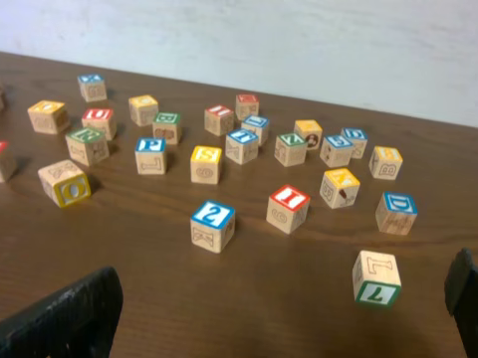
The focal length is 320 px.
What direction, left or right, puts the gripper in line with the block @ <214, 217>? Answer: left
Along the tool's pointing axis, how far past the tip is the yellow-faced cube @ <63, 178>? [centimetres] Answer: 19 cm
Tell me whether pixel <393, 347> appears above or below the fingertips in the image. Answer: below
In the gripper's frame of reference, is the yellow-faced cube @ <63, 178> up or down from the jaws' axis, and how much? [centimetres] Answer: 5 cm down
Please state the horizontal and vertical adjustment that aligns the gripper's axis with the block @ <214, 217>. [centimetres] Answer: 6 cm left, then 8 cm down
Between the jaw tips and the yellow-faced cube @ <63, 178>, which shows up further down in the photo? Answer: the jaw tips
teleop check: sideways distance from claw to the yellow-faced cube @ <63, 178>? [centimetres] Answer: 20 cm left
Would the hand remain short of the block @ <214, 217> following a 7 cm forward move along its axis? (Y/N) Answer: Y
